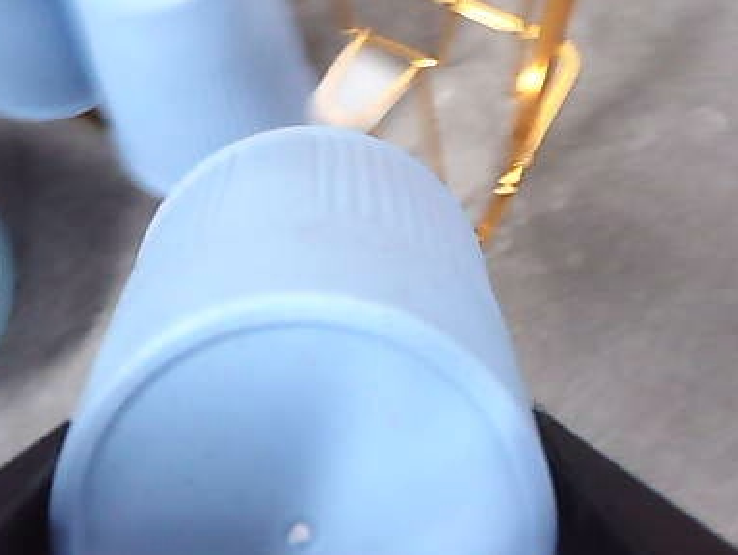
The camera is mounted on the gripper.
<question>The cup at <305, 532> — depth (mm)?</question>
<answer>It's 96 mm away.</answer>
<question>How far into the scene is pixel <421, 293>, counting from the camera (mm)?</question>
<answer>I'd say 96 mm.</answer>
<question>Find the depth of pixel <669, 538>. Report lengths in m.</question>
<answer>Estimated at 0.090 m.</answer>
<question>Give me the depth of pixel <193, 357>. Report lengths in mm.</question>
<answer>Roughly 89 mm from the viewpoint.</answer>
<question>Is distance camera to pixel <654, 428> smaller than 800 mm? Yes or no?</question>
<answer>yes</answer>
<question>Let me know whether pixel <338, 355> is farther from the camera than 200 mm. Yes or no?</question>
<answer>no</answer>
